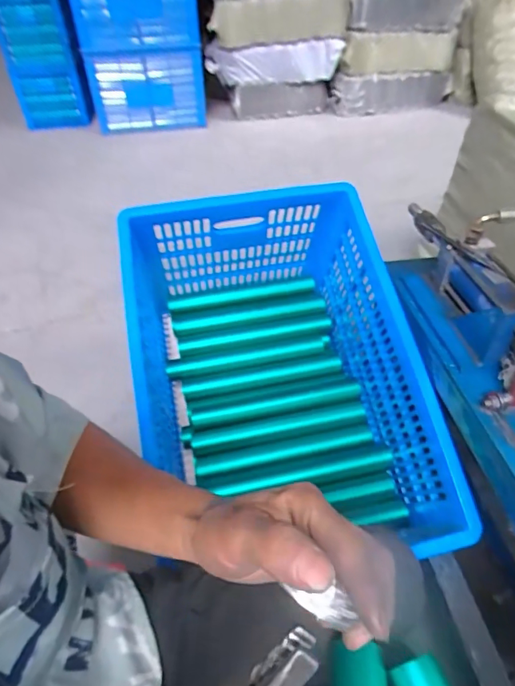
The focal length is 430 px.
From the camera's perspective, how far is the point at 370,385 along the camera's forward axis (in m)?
0.883

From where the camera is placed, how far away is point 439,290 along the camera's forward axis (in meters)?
0.749

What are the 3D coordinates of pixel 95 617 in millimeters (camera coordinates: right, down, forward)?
(-144, 244, 385)

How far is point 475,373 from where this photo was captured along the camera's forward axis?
620 mm

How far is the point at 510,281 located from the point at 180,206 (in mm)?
562

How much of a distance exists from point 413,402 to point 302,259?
0.470 m

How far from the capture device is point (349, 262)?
881mm

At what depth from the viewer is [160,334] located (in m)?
1.002

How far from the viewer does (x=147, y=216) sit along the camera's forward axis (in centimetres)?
80.4

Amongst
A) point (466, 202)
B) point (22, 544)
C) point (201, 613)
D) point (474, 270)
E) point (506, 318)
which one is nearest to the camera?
point (22, 544)

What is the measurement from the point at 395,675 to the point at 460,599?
1.318 feet

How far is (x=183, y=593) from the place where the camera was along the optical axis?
17.91 inches

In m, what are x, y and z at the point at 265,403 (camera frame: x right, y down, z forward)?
(0.018, 0.130, 0.926)

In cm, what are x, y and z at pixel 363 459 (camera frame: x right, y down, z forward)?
(20.6, 22.8, 84.5)

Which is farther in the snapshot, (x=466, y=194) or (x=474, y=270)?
(x=466, y=194)

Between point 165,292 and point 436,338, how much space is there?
592 millimetres

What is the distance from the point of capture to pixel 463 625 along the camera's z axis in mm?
697

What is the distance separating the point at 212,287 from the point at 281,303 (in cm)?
17.6

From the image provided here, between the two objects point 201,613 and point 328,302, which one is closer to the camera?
point 201,613

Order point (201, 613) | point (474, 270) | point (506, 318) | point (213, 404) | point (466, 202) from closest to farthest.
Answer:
1. point (201, 613)
2. point (506, 318)
3. point (474, 270)
4. point (213, 404)
5. point (466, 202)

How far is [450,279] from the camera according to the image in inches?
28.38

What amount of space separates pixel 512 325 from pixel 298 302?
1.844 ft

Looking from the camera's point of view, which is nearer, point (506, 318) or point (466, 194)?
point (506, 318)
